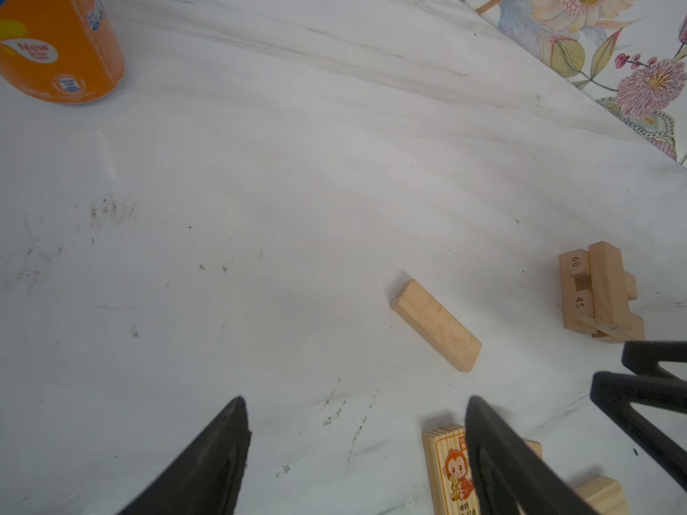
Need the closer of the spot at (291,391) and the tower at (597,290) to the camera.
The spot at (291,391) is closer to the camera.
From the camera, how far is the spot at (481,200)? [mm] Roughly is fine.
Approximately 290 mm.
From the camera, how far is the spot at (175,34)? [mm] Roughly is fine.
Somewhere near 238 mm.
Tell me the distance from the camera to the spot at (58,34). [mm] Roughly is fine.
Looks like 156 mm.
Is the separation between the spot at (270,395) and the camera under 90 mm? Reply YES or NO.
NO
